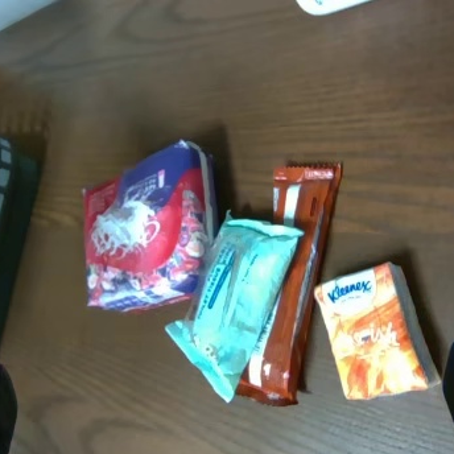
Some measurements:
<question>How wide is the pale teal plastic wipes packet @ 251,252, for grasping purposes?
1: 3 cm
2: 5 cm</question>
<answer>2</answer>
<question>Estimate how far from the lens the pale teal plastic wipes packet @ 251,252 is.
1: 134 cm
2: 285 cm
3: 30 cm
4: 63 cm</question>
<answer>3</answer>
<question>Would a ruler show the small orange rectangular tissue pack @ 383,358 as wider than 7.1 cm?
1: No
2: Yes</question>
<answer>1</answer>
<question>Which sits closer to the camera, the small orange rectangular tissue pack @ 383,358 or the long reddish-brown foil bar wrapper @ 304,184, in this frame?
1: the small orange rectangular tissue pack
2: the long reddish-brown foil bar wrapper</question>
<answer>1</answer>
<question>Work out how long the pale teal plastic wipes packet @ 251,252 is.
1: 1 cm
2: 3 cm
3: 12 cm
4: 6 cm</question>
<answer>3</answer>
<question>Measure the pink-red snack bag @ 151,215 to the small orange rectangular tissue pack @ 383,358, straight line.
1: 10 cm
2: 20 cm</question>
<answer>2</answer>
<question>What's the straight distance from the long reddish-brown foil bar wrapper @ 304,184 over to the pale teal plastic wipes packet @ 251,252?
1: 4 cm
2: 7 cm</question>
<answer>2</answer>
